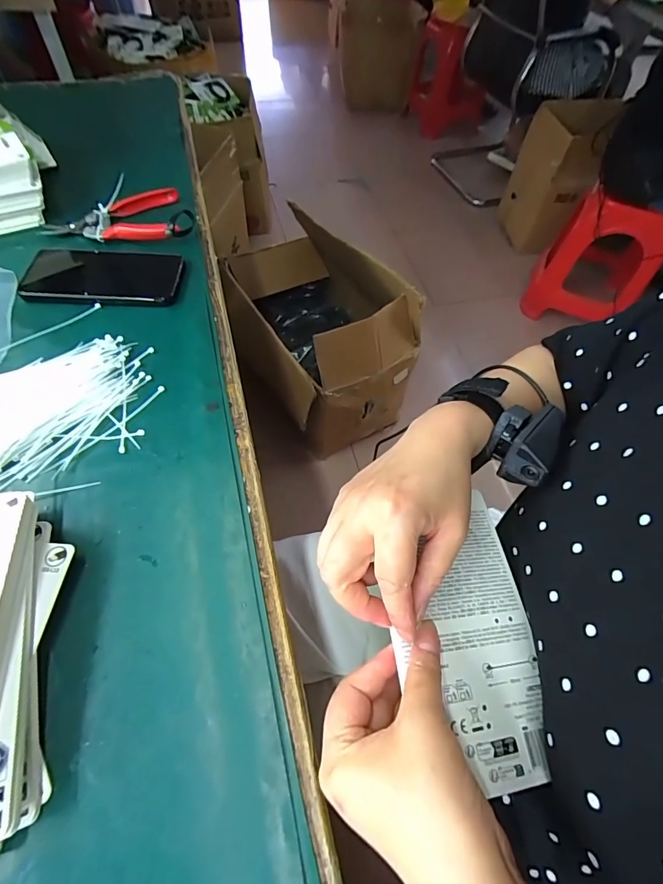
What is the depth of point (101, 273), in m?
0.430
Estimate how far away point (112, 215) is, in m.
0.476
